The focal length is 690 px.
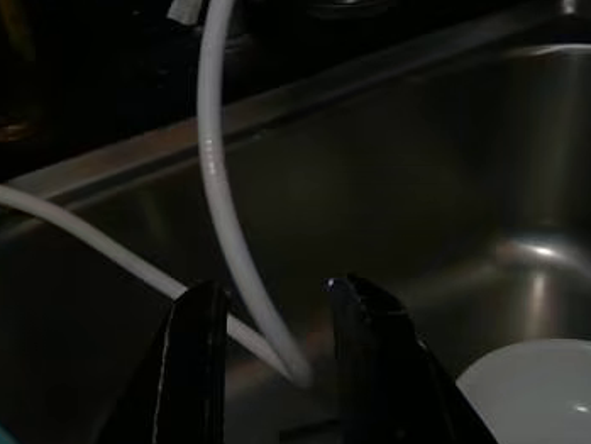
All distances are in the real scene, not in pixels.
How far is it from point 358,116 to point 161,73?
126mm

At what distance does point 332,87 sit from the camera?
429mm

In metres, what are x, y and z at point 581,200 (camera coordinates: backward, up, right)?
(-0.513, 0.015, 0.203)

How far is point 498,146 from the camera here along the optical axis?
1.636 feet

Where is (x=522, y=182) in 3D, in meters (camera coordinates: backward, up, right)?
(-0.516, 0.029, 0.163)

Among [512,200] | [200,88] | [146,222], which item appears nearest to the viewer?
[200,88]

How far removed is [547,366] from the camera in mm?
455

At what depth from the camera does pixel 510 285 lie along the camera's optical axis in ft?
1.714

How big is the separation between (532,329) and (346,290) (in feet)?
1.429

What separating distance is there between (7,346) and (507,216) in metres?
0.363

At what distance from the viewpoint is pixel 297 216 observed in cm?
44.6

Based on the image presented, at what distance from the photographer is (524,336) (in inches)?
19.50

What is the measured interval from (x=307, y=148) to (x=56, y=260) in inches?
6.51

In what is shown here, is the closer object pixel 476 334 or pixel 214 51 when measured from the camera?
pixel 214 51

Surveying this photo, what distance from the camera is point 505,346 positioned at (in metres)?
0.470

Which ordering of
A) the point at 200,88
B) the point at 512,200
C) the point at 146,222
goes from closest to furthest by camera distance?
1. the point at 200,88
2. the point at 146,222
3. the point at 512,200

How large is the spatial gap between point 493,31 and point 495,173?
9.9 cm

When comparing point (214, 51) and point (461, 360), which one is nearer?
point (214, 51)

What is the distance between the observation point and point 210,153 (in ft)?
0.925

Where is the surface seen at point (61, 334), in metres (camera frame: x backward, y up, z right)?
(-0.371, -0.062, -0.129)

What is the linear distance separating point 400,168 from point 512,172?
9.5 centimetres

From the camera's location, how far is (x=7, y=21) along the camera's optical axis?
0.344 m
